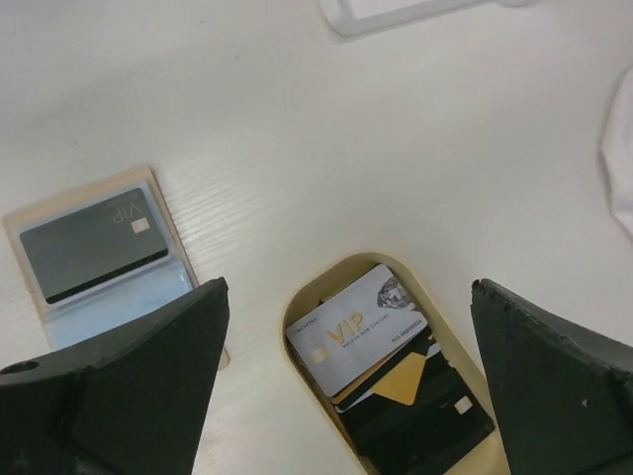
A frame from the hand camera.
### Is the surface at (257, 133) less than 20 inches out from the lens?
Yep.

### What distance separates the surface at (214, 245) from the camera? In inches, please. Tell me briefly.
The depth is 12.7 inches.

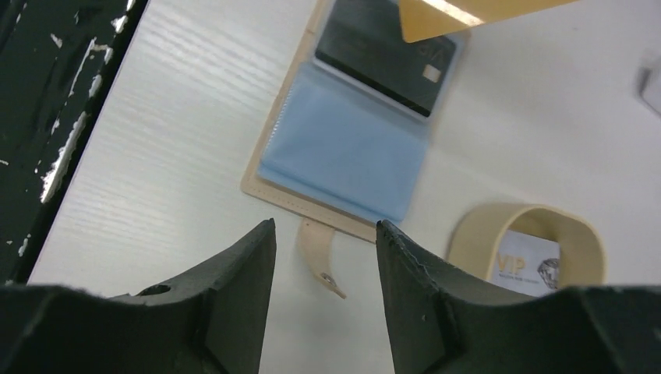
### Is the surface at (437, 102) less than 20 inches out from the lens?
Yep.

### What distance separates the surface at (66, 333) from the camera? In inches, please. Tell me briefly.
The depth is 1.4 inches.

